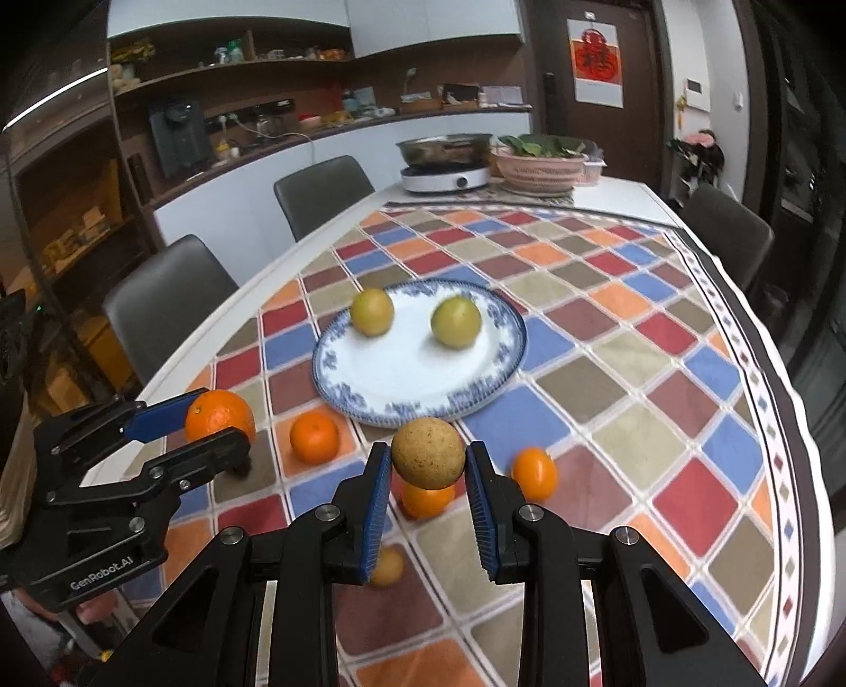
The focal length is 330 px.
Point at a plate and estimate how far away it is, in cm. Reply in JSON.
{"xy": [395, 378], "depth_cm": 30.3}
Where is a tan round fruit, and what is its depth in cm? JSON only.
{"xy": [427, 449], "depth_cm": 11.0}
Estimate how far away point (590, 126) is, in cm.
157.0
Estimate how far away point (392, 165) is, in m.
1.786
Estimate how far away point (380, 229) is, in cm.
61.8
